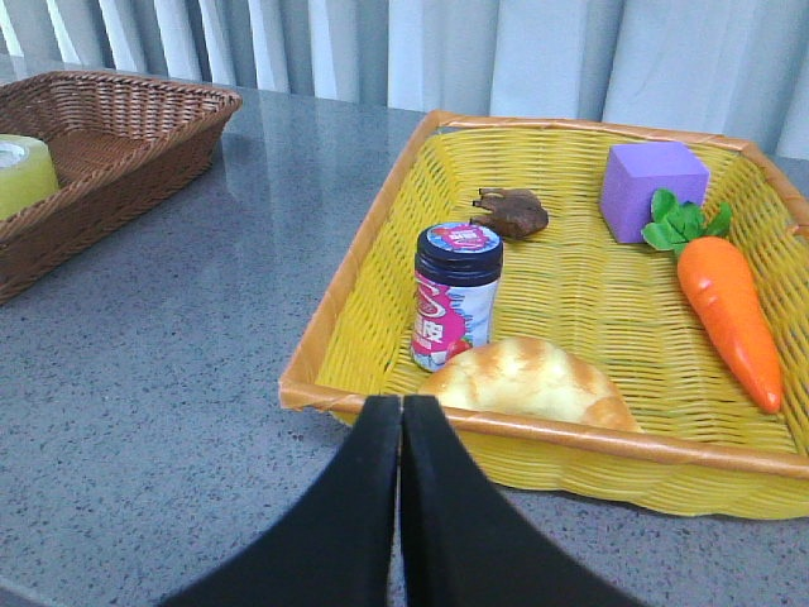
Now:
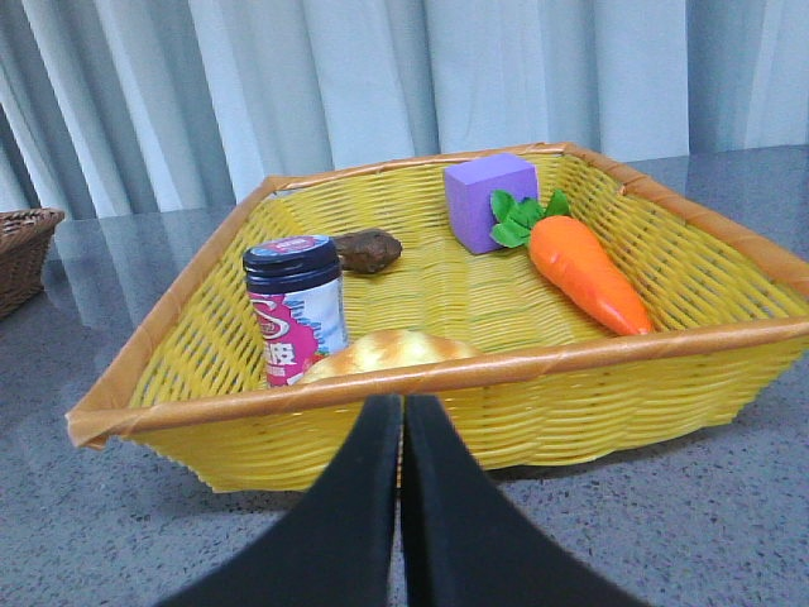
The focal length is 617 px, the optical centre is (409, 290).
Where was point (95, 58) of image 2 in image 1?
out of view
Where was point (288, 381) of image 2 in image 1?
[432, 356]
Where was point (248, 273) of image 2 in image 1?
[420, 257]
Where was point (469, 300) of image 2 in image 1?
[603, 297]
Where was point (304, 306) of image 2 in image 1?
[463, 300]
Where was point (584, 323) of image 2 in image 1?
[713, 361]
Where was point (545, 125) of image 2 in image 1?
[727, 102]
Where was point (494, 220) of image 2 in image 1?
[650, 218]
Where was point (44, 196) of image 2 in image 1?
[215, 59]
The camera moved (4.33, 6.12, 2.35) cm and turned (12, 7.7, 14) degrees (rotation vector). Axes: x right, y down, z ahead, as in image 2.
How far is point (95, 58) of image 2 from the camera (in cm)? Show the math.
Same point in image 1: out of view, so can't triangulate
Depth by eye ≈ 66.1 cm
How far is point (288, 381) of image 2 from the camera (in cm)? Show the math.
Same point in image 1: (432, 356)
Lens distortion: small
Without the rotation = (432, 356) rotated by (-12, -7.7, -14) degrees = (381, 493)
Shift in y = 493 - 381 = 112 px
Pixels from centre = 493 - 290 = 203 px
Depth = (focal length * move down - pixels from centre * move ahead) / shift = (617 * 6.12 - 203 * 2.35) / 112 = (3776.04 - 477.05) / 112 = 3298.99 / 112 = 29.5 cm
